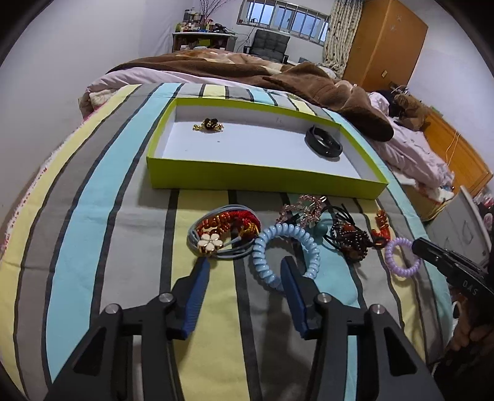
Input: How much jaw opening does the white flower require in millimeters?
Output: 17 millimeters
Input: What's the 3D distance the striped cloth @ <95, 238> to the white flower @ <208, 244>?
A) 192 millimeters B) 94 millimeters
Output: B
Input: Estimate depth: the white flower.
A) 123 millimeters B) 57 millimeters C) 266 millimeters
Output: A
